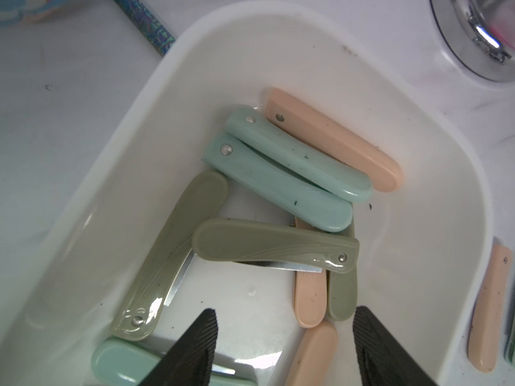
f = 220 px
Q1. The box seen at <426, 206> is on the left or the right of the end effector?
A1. My answer: right.

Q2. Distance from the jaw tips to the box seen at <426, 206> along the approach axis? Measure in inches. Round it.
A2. 2 inches in the pointing direction.

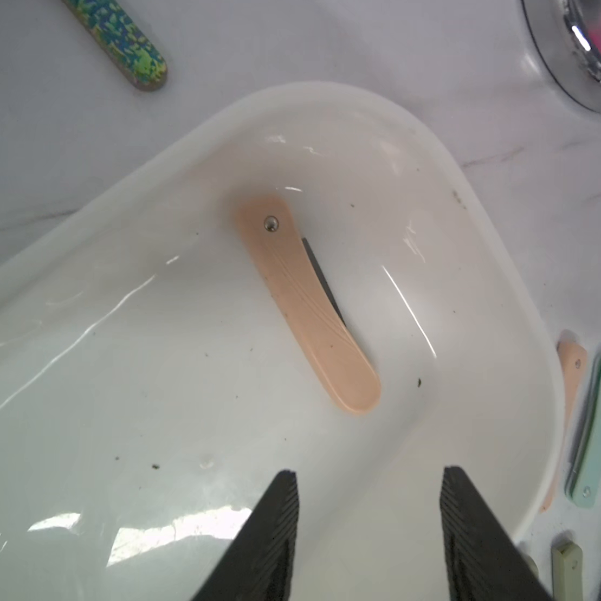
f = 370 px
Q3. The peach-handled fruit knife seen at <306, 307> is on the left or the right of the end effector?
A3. My answer: left.

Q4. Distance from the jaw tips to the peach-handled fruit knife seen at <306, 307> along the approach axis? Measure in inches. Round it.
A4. 3 inches in the pointing direction.

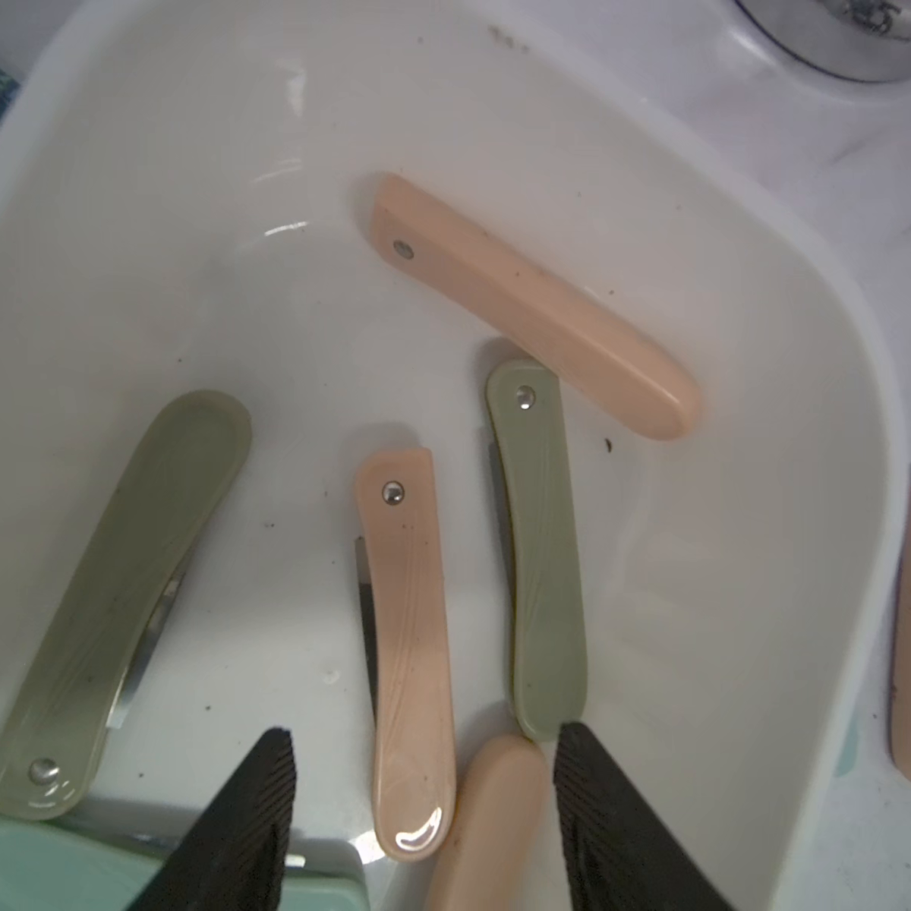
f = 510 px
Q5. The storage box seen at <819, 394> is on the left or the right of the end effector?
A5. My answer: right.

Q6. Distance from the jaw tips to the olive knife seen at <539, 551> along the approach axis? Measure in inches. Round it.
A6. 2 inches in the pointing direction.

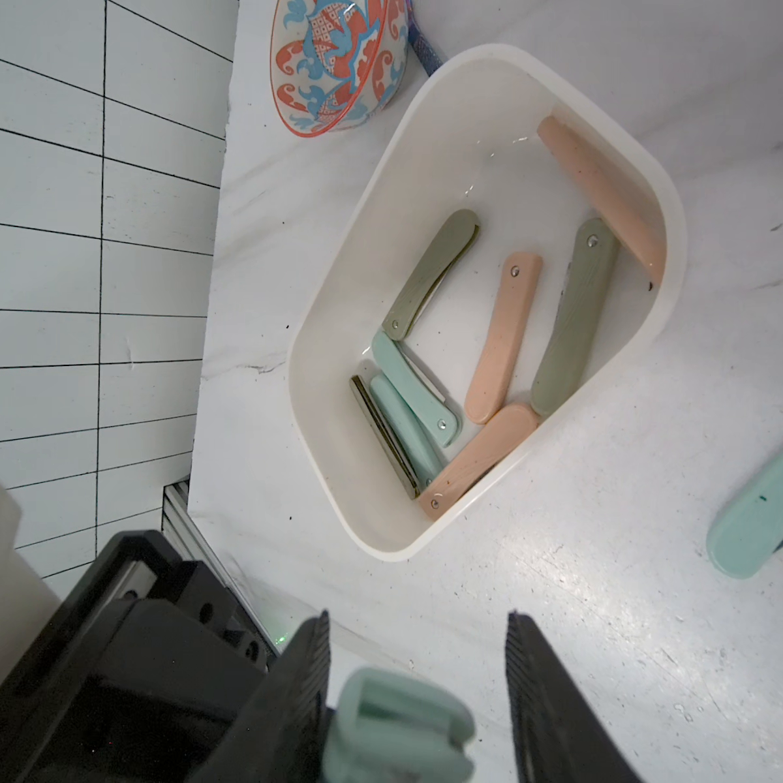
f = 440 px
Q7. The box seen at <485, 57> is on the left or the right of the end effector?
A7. My answer: right.

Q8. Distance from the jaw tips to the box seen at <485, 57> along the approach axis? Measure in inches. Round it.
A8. 7 inches in the pointing direction.

